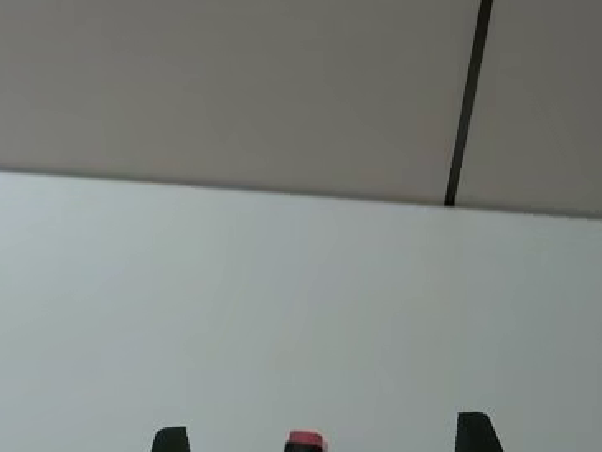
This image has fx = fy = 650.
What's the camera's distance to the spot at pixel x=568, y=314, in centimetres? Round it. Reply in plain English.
The distance from the camera to the spot at pixel x=568, y=314 is 27 centimetres.
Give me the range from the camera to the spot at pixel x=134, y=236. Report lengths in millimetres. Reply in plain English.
The camera sees the spot at pixel x=134, y=236 at a depth of 305 millimetres.
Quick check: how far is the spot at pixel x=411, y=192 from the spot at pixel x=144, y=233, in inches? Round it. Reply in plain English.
A straight line from the spot at pixel x=411, y=192 to the spot at pixel x=144, y=233 would be 5 inches long.
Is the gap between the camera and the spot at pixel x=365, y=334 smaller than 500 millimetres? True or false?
true
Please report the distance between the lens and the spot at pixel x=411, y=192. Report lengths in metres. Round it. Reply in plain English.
The estimated depth of the spot at pixel x=411, y=192 from the camera is 0.30 metres.
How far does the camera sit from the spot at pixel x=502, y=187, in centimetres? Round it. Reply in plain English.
The distance from the camera to the spot at pixel x=502, y=187 is 29 centimetres.
